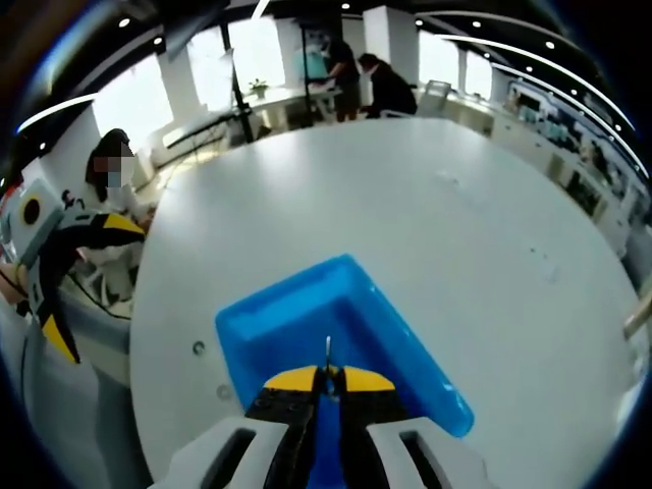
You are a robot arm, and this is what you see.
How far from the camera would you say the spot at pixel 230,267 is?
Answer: 254 millimetres
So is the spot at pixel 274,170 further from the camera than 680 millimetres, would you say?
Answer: no
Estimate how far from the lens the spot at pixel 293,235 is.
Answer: 282 millimetres
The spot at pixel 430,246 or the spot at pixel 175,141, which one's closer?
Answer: the spot at pixel 430,246
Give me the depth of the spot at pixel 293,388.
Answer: 79 millimetres
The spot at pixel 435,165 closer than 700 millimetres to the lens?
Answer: yes
